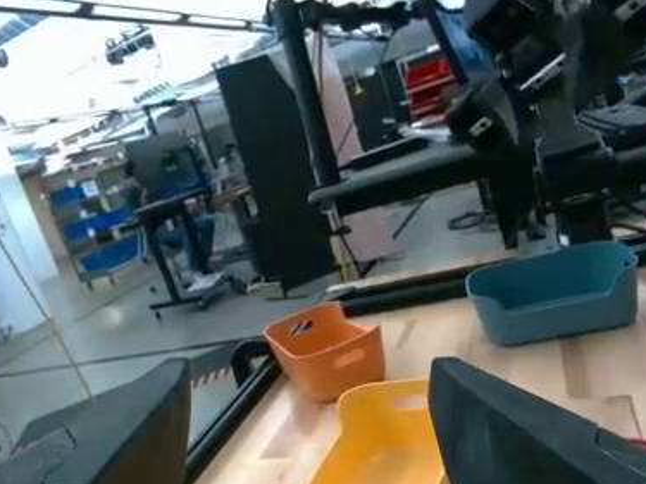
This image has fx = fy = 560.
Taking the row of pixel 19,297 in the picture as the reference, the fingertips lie below it.
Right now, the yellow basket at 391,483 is 0.344 m from the gripper tips.
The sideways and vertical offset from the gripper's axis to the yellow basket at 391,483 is 0.086 m to the right and 0.227 m down.
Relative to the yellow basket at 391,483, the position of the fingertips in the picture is higher.
